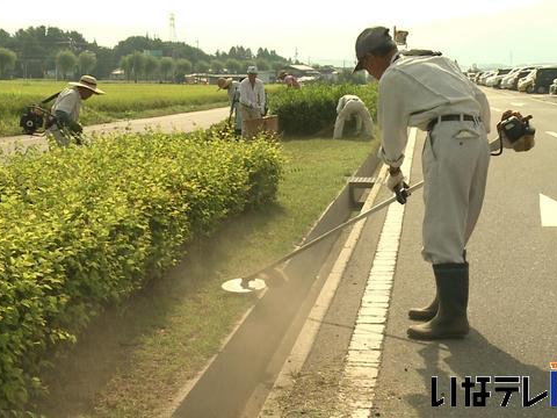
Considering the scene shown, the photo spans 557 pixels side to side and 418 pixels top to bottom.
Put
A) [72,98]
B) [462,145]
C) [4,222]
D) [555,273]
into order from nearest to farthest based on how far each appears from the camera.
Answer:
[4,222] → [462,145] → [555,273] → [72,98]

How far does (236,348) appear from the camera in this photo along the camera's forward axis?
13.0 feet

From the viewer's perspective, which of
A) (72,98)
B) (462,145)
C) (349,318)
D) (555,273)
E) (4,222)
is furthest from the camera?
(72,98)

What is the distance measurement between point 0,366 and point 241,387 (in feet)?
4.92

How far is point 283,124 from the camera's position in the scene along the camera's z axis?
58.4 feet

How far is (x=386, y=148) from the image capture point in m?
4.30

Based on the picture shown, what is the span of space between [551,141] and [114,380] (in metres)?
14.2

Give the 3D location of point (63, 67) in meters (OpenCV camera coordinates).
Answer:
(-21.34, -13.98, 69.28)

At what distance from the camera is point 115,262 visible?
375cm

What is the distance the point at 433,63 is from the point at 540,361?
1.78 meters

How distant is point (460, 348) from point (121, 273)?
6.58ft

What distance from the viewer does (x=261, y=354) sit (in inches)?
164

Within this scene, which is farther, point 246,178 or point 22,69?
point 22,69

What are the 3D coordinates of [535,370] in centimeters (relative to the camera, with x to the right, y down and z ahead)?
(138, 87, 387)

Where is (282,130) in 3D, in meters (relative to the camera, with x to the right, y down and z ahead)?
(0.10, -1.97, 17.84)

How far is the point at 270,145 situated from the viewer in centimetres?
801

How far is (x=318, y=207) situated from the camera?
7.89 meters

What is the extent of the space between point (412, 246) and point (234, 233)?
167 cm

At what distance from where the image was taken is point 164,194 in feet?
15.4

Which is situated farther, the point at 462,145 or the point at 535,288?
the point at 535,288

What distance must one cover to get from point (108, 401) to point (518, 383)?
2075 millimetres

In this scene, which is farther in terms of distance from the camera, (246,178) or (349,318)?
(246,178)

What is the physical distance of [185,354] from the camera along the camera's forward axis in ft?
12.3
